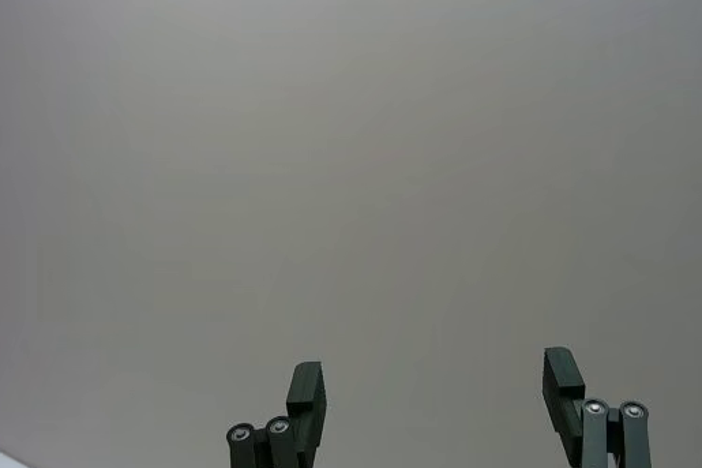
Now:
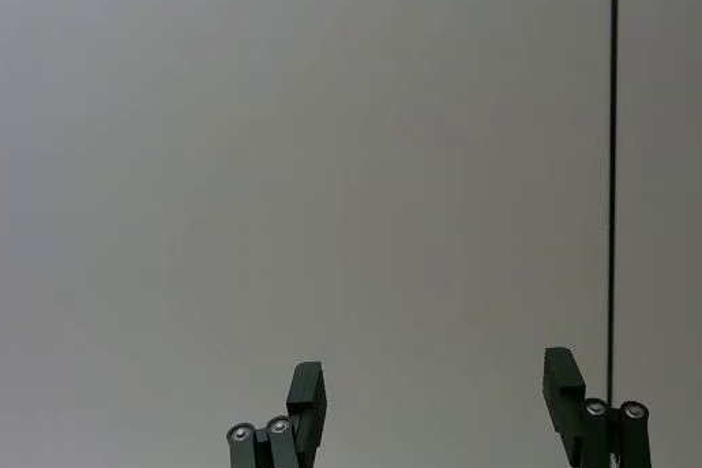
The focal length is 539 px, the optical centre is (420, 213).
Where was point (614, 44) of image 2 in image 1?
out of view
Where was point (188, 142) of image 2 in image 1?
[438, 220]
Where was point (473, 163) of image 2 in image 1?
out of view
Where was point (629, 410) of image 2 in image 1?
on the gripper
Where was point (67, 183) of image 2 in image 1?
[311, 238]
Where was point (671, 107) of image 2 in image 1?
out of view
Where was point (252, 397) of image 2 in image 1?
out of view
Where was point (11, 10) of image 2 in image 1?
[316, 78]
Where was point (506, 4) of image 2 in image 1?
out of view
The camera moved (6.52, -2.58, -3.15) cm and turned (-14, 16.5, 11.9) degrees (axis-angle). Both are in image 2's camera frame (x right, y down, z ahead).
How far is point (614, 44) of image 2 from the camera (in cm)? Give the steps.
Match in image 1: out of view, so can't triangulate
Depth ≈ 32.4 cm
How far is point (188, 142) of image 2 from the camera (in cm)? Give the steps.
Match in image 1: (438, 220)
Lens distortion: small
Without the rotation = (438, 220) rotated by (14, -16.5, -11.9) degrees = (265, 97)
Shift in x = 265 - 188 = 77 px
Pixels from centre = 265 - 420 = -155 px
Depth = (focal length * move right - pixels from centre * move ahead) / shift = (539 * 6.52 - (-155) * (-3.15)) / 77 = (3514.28 - 488.25) / 77 = 3026.03 / 77 = 39.3 cm
